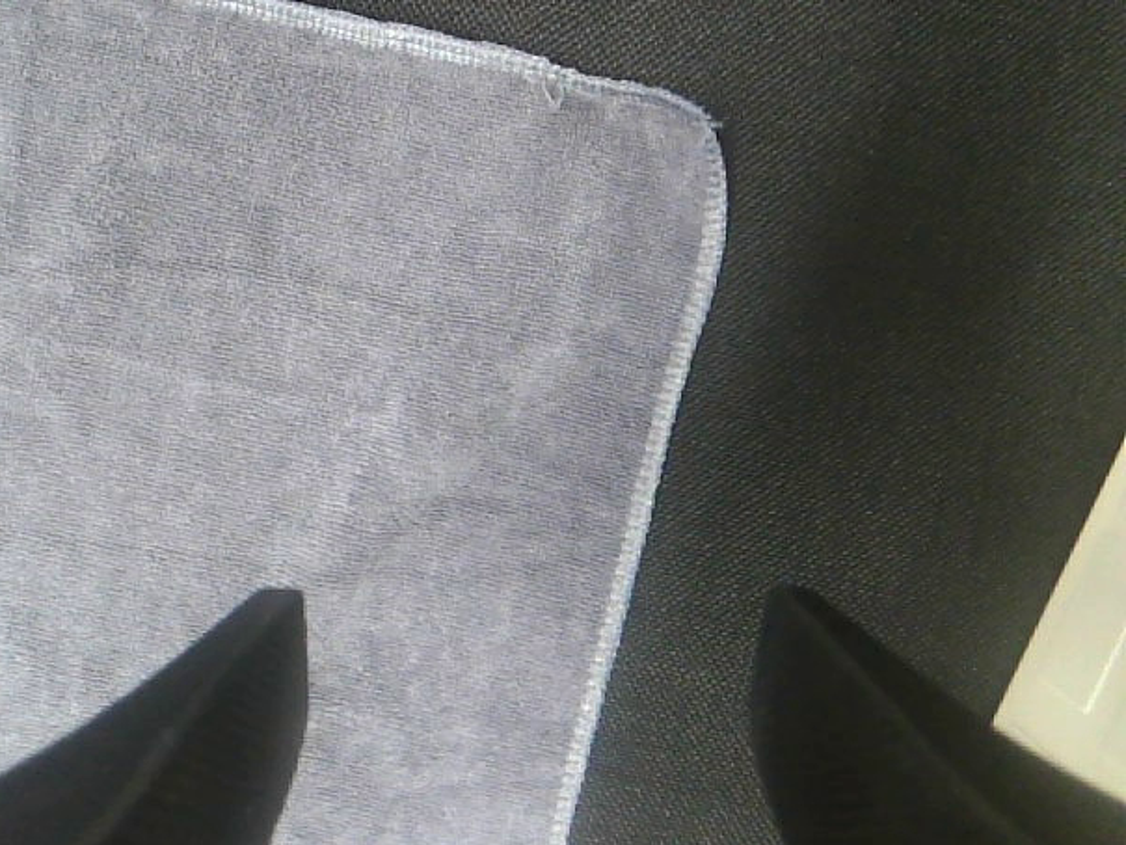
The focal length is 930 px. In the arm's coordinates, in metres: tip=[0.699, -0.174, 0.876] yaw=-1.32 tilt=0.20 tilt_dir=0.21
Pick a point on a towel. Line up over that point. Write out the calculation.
Towel: at (309, 371)
Going straight down, the gripper lands at: (515, 452)
Error right in the picture ≈ -0.056 m
Error up in the picture ≈ 0.020 m
Picture right, in the arm's axes = (cos(yaw), sin(yaw)) = (cos(-1.32), sin(-1.32)) = (0.248, -0.969)
Picture up, in the arm's axes = (-sin(yaw), cos(yaw)) = (0.969, 0.248)
Move = error right × picture right + error up × picture up = -0.056 × (0.248, -0.969) + 0.020 × (0.969, 0.248) = (0.005, 0.059) m
New position = tip + move = (0.699, -0.174) + (0.005, 0.059) = (0.704, -0.115) m
Distance to move = √(0.005² + 0.059²) = 0.059 m
Already lined up (within 0.02 m)? 0.059 ≥ 0.02, so no
